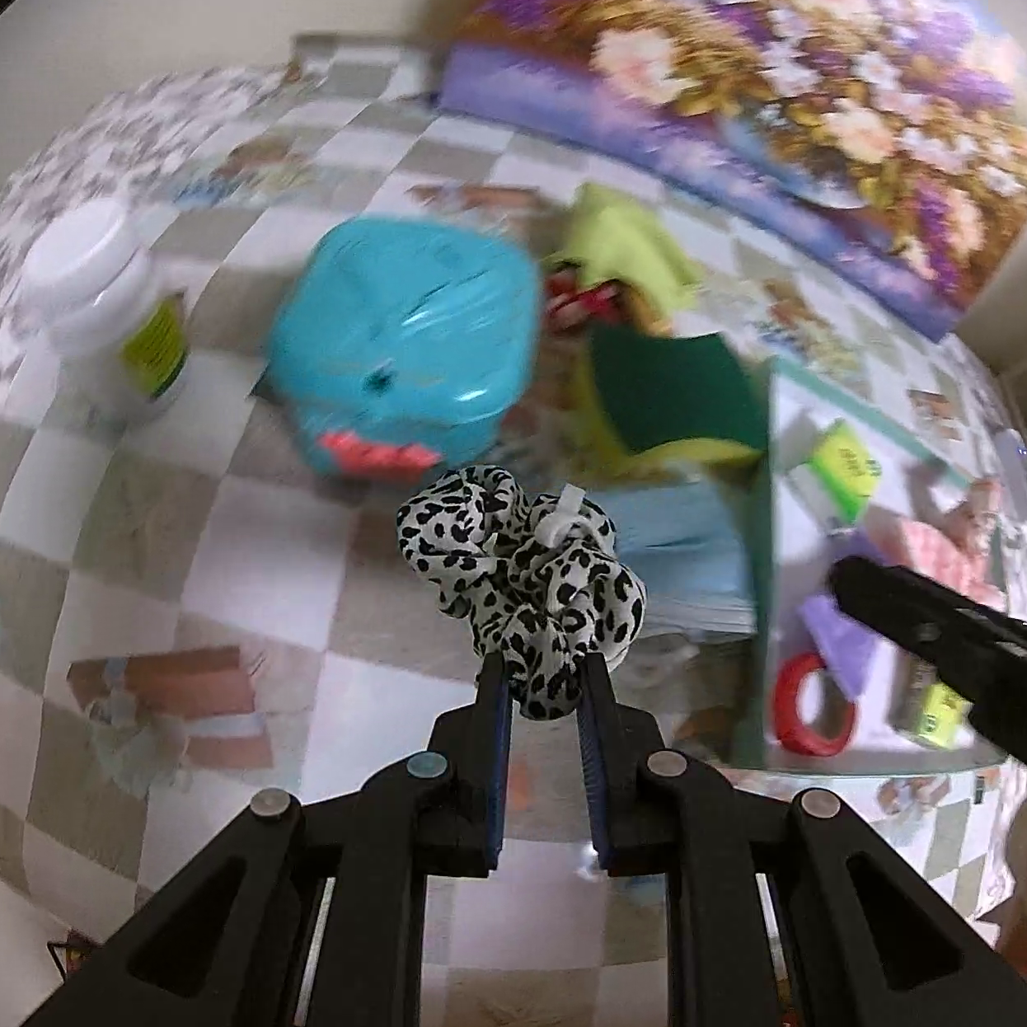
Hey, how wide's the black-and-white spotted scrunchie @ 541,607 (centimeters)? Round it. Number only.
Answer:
5
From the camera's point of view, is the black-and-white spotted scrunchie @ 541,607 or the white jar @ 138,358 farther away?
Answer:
white jar
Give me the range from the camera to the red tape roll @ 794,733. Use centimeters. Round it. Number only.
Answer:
21
